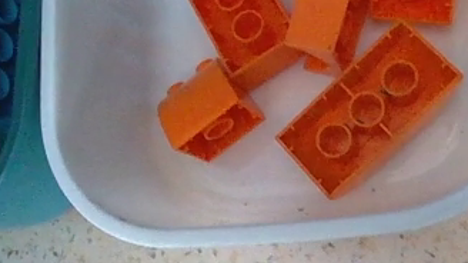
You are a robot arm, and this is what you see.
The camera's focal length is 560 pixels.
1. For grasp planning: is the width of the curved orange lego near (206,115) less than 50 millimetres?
Yes
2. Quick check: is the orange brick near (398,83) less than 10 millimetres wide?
No
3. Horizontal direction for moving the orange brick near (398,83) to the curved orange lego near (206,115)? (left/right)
Left
